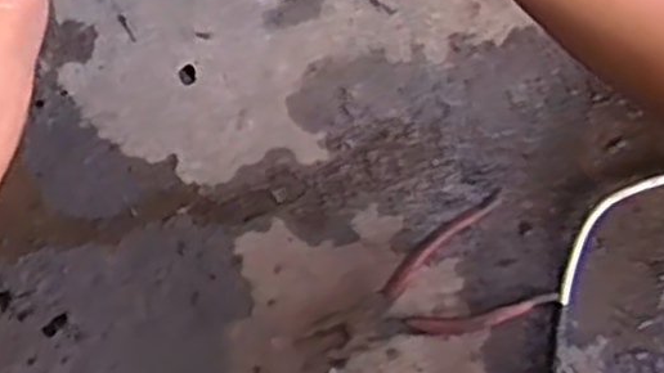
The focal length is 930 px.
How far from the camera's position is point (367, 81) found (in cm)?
77.4

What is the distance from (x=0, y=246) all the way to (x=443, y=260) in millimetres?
346

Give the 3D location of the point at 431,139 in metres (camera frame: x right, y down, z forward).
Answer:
(0.081, -0.038, 0.754)

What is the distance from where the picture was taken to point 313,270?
744 mm

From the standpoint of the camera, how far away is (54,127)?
743 mm

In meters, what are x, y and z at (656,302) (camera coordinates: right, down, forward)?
(0.252, 0.090, 0.728)

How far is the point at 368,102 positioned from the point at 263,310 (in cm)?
19.1

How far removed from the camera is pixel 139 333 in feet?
2.38

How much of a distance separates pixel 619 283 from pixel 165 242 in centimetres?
35.9

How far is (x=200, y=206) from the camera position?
748 mm

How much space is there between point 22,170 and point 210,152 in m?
0.15

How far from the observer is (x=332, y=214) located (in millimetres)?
750

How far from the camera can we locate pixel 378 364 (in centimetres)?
71.6

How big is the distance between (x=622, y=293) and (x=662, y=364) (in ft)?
0.20

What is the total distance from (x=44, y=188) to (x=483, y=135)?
35.3cm

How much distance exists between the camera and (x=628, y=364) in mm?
713

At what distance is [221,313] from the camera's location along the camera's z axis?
73.8 cm

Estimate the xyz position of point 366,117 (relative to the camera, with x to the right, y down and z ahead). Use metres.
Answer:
(0.028, -0.057, 0.766)
